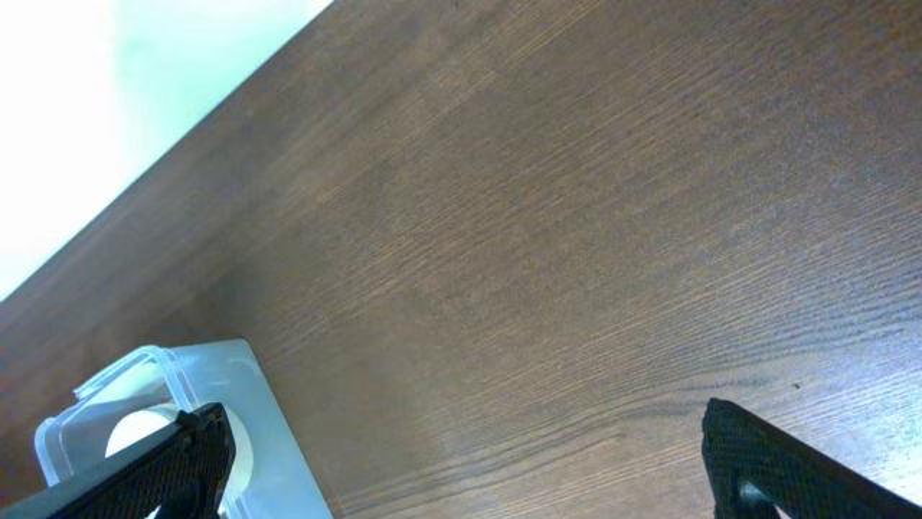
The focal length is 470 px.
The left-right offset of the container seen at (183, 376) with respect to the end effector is 212 mm left.
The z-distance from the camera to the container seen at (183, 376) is 358 mm.
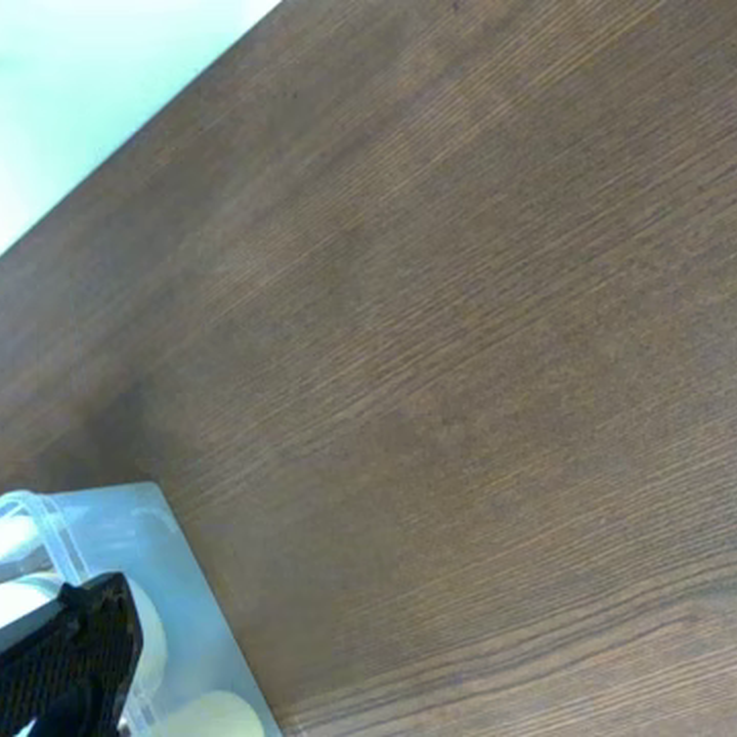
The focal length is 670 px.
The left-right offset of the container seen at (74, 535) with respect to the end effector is 212 mm left.
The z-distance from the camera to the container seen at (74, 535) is 364 mm.
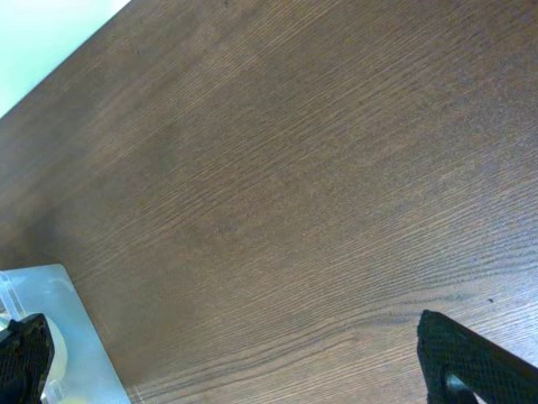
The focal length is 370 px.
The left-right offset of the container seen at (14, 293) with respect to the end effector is 213 mm left.
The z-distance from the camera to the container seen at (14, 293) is 359 mm.
